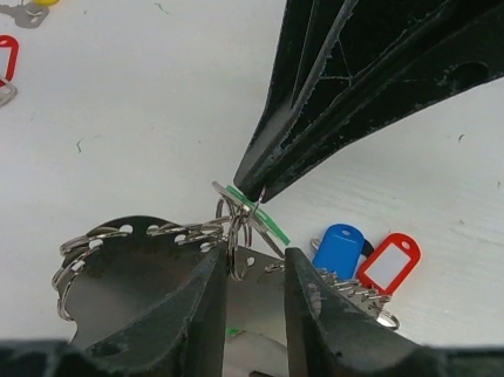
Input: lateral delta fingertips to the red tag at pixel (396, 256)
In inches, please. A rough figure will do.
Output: right: 3
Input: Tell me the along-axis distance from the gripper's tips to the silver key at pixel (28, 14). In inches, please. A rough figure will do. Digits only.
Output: 10
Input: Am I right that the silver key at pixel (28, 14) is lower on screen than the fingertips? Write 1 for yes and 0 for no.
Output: 0
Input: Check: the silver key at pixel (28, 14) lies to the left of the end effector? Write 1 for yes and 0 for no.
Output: 1
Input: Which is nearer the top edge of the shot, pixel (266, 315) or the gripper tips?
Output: the gripper tips
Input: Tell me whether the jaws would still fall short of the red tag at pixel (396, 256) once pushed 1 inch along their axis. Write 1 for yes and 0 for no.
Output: 1
